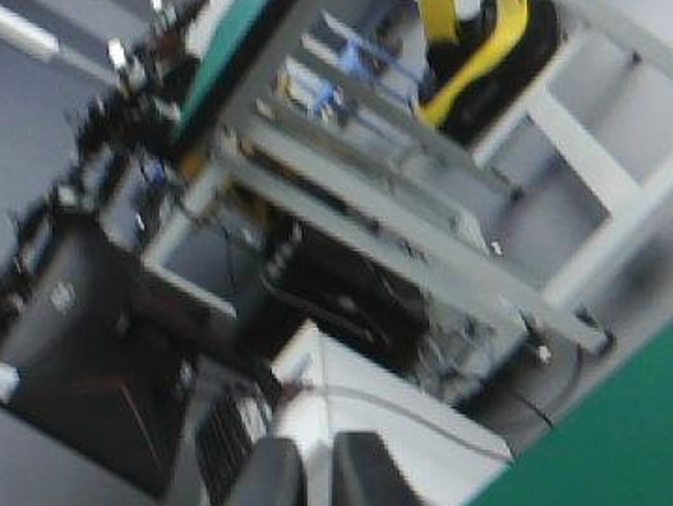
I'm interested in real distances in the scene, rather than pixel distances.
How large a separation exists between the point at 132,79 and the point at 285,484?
186.9cm

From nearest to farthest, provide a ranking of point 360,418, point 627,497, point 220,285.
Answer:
point 627,497
point 360,418
point 220,285

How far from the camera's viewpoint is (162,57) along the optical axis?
2.00 metres

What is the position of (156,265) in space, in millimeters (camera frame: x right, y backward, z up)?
(-409, -2092, -28)

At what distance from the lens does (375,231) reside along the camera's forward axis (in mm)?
2082

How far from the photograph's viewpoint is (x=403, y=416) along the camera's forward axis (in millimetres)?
1743

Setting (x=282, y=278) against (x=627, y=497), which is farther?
(x=282, y=278)

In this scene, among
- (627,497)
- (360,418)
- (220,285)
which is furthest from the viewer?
(220,285)

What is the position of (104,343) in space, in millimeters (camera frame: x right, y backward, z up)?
(-461, -1825, -181)

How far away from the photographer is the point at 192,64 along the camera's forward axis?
2.05 meters

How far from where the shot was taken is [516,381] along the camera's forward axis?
2149mm

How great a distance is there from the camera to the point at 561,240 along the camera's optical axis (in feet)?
6.95

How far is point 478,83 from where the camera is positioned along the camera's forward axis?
2.49 metres

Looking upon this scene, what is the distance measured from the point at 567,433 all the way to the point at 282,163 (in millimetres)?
1335

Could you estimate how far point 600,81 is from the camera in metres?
2.40

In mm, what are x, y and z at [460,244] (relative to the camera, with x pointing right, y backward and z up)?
(246, -1851, 17)

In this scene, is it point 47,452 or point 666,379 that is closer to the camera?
point 666,379

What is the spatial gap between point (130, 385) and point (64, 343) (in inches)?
5.95

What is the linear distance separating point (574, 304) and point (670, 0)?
95.1 cm

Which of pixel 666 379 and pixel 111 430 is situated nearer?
pixel 666 379

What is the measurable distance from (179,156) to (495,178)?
3.097 ft

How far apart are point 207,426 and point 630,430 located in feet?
5.05

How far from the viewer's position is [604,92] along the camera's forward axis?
7.718ft
